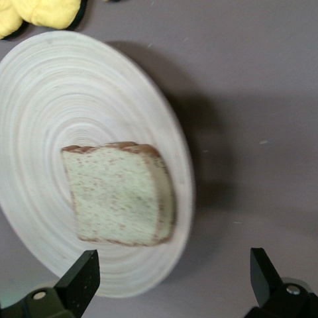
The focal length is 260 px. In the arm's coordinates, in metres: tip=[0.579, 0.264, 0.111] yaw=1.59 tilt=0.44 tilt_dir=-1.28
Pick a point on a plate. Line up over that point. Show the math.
Plate: pixel (38, 132)
Where the gripper would land: (224, 195)
Offset right in the picture ≈ -0.233 m
Offset up in the picture ≈ 0.058 m
Picture right, in the arm's axes = (cos(yaw), sin(yaw)) = (cos(1.59), sin(1.59)) = (-0.019, 1.000)
Picture up, in the arm's axes = (-sin(yaw), cos(yaw)) = (-1.000, -0.019)
Move = offset right × picture right + offset up × picture up = -0.233 × (-0.019, 1.000) + 0.058 × (-1.000, -0.019) = (-0.054, -0.234) m
Goal = tip + move = (0.579, 0.264) + (-0.054, -0.234) = (0.525, 0.030) m
Length of the move = √((-0.054)² + (-0.234)²) = 0.240 m
Lined up before the move (within 0.02 m)? 0.240 ≥ 0.02, so no
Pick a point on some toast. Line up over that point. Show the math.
Toast: pixel (117, 195)
Where the gripper would land: (224, 195)
Offset right in the picture ≈ -0.104 m
Offset up in the picture ≈ -0.001 m
Picture right, in the arm's axes = (cos(yaw), sin(yaw)) = (cos(1.59), sin(1.59)) = (-0.019, 1.000)
Picture up, in the arm's axes = (-sin(yaw), cos(yaw)) = (-1.000, -0.019)
Move = offset right × picture right + offset up × picture up = -0.104 × (-0.019, 1.000) + (-0.001) × (-1.000, -0.019) = (0.003, -0.104) m
Goal = tip + move = (0.579, 0.264) + (0.003, -0.104) = (0.582, 0.160) m
Length of the move = √(0.003² + (-0.104)²) = 0.104 m
Lined up before the move (within 0.02 m)? 0.104 ≥ 0.02, so no
